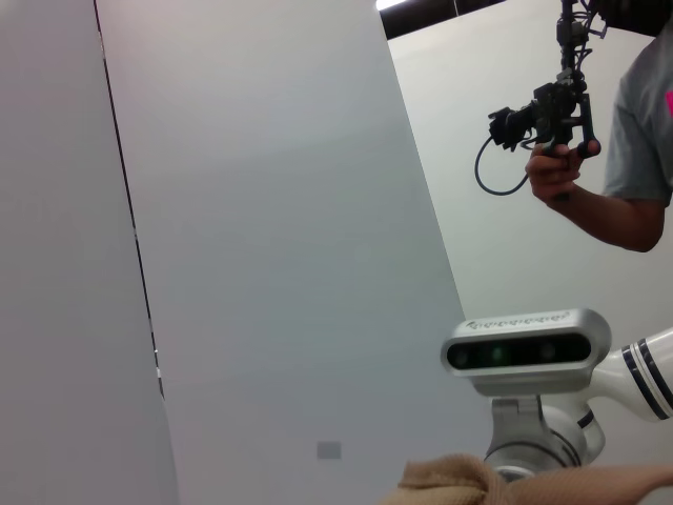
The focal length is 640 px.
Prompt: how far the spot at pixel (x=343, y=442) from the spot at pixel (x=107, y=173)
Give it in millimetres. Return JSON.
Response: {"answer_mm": 485}

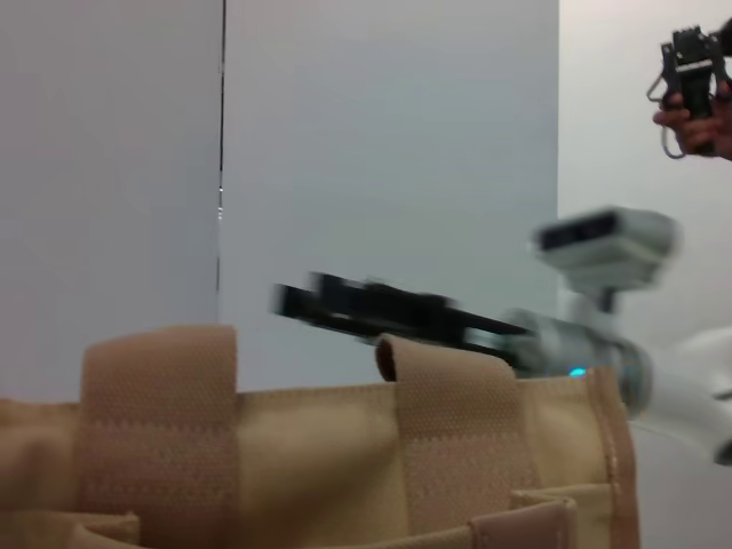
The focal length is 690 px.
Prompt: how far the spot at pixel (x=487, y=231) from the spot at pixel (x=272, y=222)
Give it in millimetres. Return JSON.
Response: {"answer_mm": 269}

